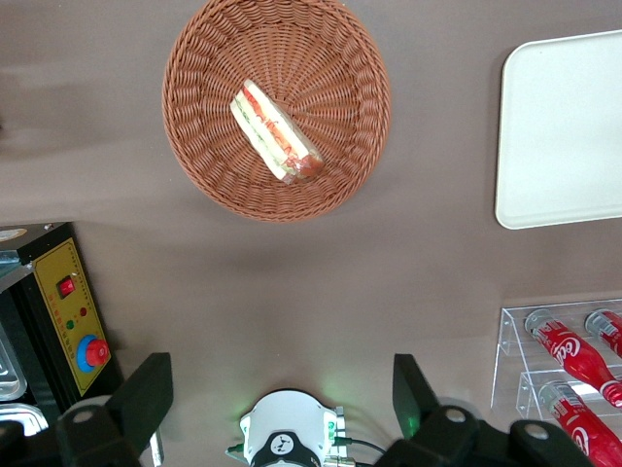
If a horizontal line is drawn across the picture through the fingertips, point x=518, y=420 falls below it.
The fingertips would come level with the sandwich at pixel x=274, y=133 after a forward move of 31.4 cm.
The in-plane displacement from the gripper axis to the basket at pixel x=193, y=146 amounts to 15.1 cm left and 11.8 cm up.
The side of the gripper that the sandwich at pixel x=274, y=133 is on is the left.
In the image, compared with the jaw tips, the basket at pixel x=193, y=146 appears higher.
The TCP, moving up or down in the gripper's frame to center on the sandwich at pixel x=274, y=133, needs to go 12.8 cm up.
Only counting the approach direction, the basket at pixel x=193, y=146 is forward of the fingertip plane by 38.0 cm.
